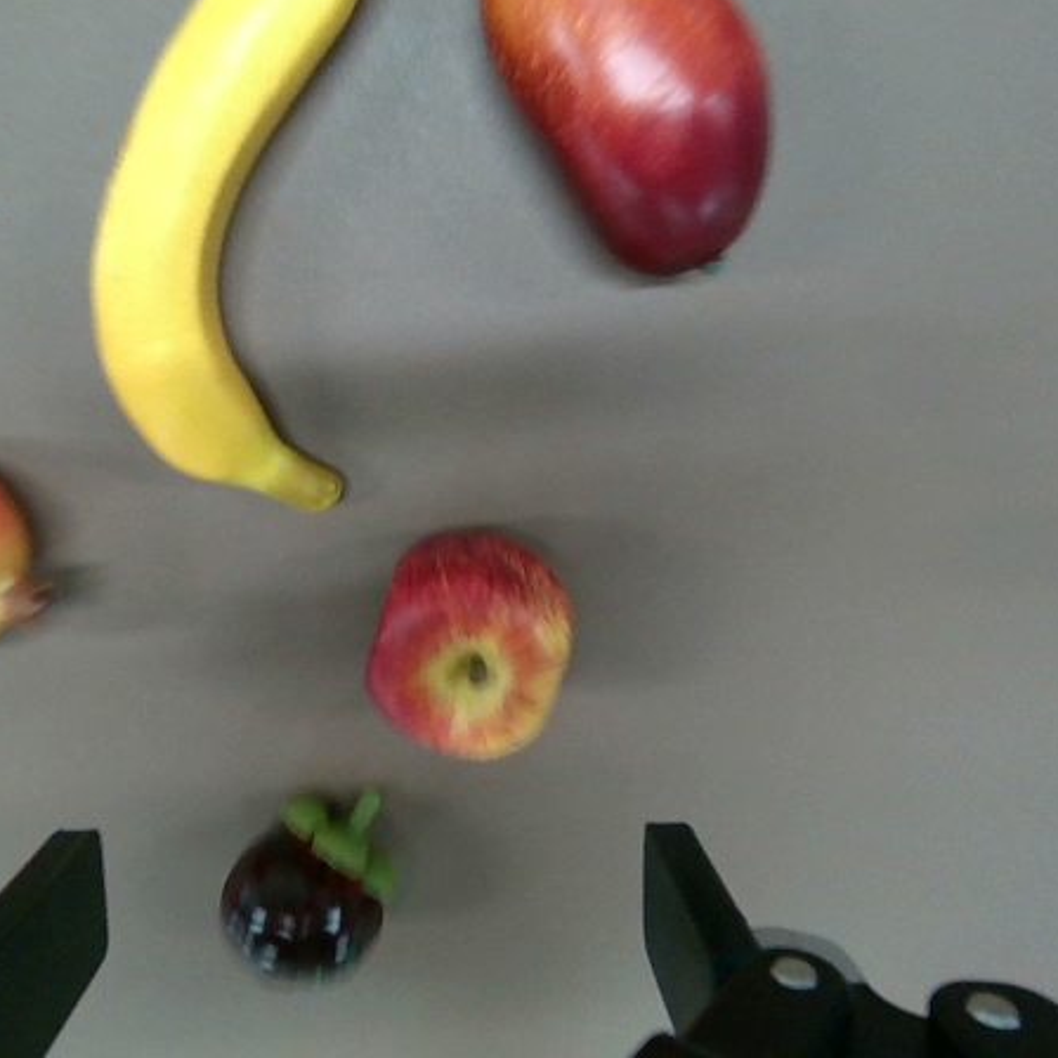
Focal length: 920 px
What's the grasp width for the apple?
Around 6.1 centimeters.
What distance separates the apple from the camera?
Around 28.4 centimeters.
